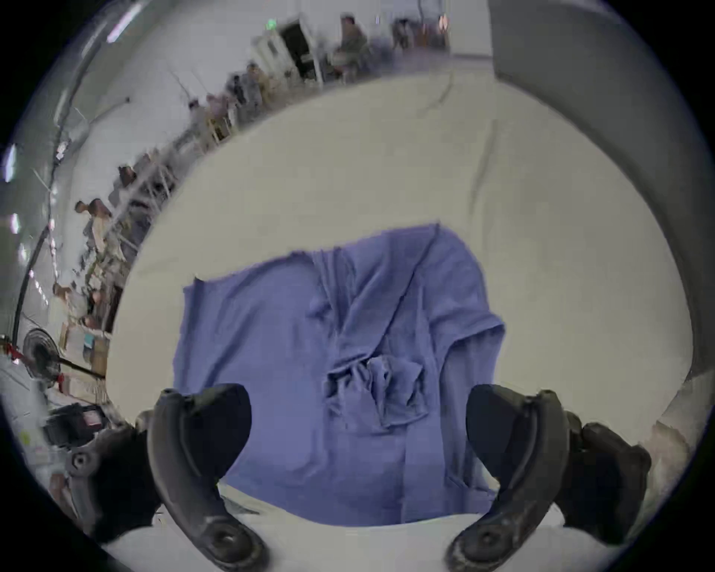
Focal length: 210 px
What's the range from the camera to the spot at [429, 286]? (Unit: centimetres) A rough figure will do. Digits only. 24
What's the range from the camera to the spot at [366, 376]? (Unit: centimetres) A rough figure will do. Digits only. 20
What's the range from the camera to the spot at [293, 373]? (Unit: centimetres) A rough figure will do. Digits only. 24
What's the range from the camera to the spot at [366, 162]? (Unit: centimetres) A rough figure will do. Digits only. 38
